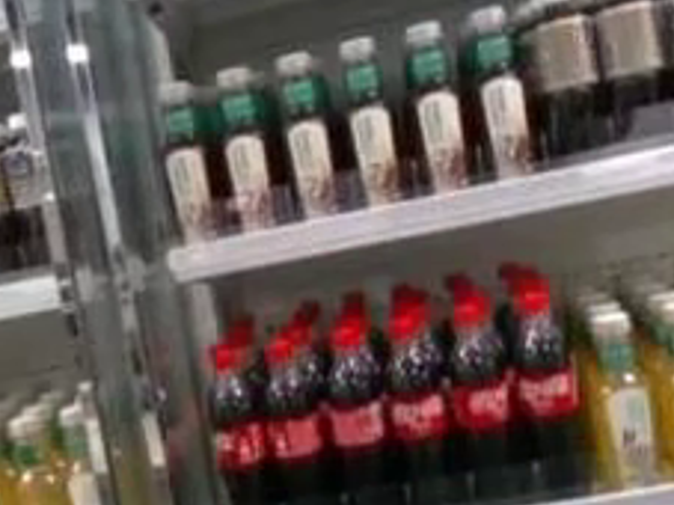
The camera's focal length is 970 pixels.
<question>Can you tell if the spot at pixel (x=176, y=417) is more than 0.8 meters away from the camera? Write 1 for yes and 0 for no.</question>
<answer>1</answer>
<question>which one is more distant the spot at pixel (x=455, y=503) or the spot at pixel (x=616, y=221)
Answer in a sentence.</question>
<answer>Of the two, the spot at pixel (x=455, y=503) and the spot at pixel (x=616, y=221), the farther is the spot at pixel (x=616, y=221).</answer>
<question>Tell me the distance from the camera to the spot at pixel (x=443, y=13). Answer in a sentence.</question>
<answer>The spot at pixel (x=443, y=13) sits 1.403 meters from the camera.</answer>
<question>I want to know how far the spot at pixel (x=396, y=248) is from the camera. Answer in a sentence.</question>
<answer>Measured from the camera, the spot at pixel (x=396, y=248) is 1.409 meters away.</answer>
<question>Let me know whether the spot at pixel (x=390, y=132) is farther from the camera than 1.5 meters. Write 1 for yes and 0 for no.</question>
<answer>0</answer>
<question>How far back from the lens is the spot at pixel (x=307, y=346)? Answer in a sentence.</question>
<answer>From where the picture was taken, the spot at pixel (x=307, y=346) is about 1.148 meters away.</answer>
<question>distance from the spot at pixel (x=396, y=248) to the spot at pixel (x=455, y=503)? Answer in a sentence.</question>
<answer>As the crow flies, the spot at pixel (x=396, y=248) to the spot at pixel (x=455, y=503) is 0.423 meters.</answer>
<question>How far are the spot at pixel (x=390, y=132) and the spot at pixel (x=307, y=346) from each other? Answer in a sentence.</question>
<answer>The spot at pixel (x=390, y=132) and the spot at pixel (x=307, y=346) sit about 0.266 meters from each other.</answer>
